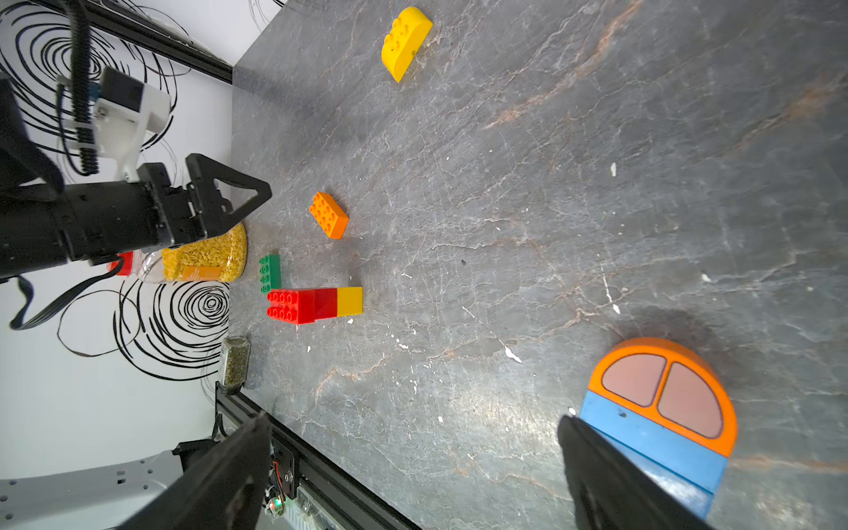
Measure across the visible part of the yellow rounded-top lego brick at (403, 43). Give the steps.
Physical size ~ 3.6 cm
Edge pixels: (388, 34), (417, 51)
Size in the image = sqrt((417 - 388)**2 + (51 - 34)**2) = 34 px
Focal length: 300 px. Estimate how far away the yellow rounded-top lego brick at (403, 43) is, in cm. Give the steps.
Depth = focal length * physical size / size in the image = 300 * 3.6 / 34 = 31.8 cm
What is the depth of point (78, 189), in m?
0.228
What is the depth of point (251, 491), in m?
0.085
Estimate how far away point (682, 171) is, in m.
0.182
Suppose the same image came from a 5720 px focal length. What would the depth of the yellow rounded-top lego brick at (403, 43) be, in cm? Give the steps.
Depth = focal length * physical size / size in the image = 5720 * 3.6 / 34 = 605.6 cm
